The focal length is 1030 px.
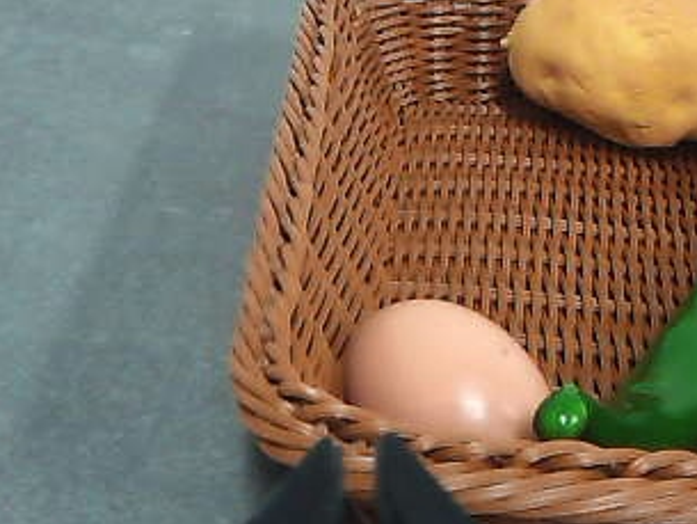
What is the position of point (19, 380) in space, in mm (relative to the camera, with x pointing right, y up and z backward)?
(-95, -34, -303)

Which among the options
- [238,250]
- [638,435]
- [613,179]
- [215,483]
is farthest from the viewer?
[613,179]

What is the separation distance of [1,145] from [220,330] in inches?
5.62

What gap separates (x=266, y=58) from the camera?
0.493 metres

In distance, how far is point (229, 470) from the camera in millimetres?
281

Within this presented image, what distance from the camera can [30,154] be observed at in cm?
40.5

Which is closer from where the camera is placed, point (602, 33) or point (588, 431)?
point (588, 431)

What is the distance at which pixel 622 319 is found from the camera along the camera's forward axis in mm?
330

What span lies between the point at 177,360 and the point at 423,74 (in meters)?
0.191

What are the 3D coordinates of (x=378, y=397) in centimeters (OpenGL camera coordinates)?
(0.7, -3.3, -25.4)

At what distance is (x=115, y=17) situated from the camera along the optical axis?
1.698 feet

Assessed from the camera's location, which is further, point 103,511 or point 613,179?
point 613,179

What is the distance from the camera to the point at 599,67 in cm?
38.2

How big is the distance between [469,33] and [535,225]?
11.3 centimetres

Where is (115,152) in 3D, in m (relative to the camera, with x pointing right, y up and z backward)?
(-0.092, 0.044, -0.412)

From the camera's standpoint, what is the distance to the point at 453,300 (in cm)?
33.2

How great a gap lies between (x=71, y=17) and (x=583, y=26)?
263mm

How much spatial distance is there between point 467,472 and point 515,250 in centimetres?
16.0

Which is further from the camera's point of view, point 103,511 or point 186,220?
point 186,220

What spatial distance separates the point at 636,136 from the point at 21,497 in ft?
0.845

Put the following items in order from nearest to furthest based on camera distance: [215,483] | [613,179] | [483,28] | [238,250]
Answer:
[215,483] → [238,250] → [613,179] → [483,28]

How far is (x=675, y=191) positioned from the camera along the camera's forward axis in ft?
1.302

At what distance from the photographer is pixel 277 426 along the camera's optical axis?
21.6 cm
